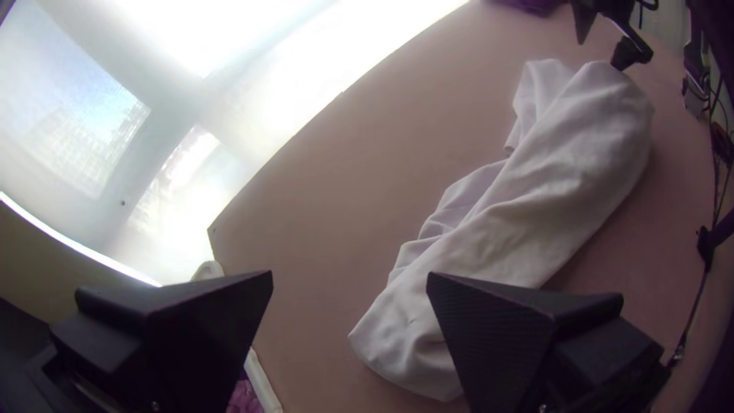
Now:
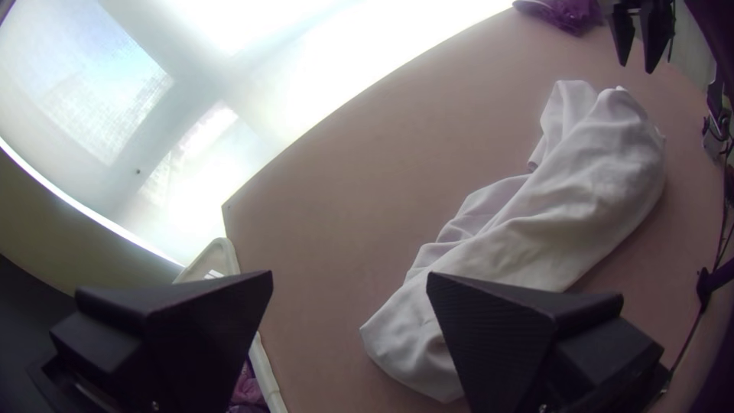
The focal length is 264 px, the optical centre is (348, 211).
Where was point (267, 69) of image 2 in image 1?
[239, 88]
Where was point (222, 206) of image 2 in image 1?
[208, 229]
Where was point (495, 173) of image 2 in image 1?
[472, 163]
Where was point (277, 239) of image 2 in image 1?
[263, 256]
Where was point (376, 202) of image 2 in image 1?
[355, 207]
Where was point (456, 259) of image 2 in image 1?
[437, 254]
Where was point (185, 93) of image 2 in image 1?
[161, 121]
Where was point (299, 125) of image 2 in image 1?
[276, 141]
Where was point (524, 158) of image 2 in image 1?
[499, 144]
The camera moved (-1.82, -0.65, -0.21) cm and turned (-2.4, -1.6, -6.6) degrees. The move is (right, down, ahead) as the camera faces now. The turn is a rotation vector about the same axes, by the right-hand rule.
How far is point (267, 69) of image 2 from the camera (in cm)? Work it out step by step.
Same point in image 1: (239, 88)
Lens distortion: too large to triangulate
Depth ≈ 55.1 cm
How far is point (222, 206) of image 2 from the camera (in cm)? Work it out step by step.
Same point in image 1: (208, 229)
Lens distortion: too large to triangulate
Depth ≈ 57.0 cm
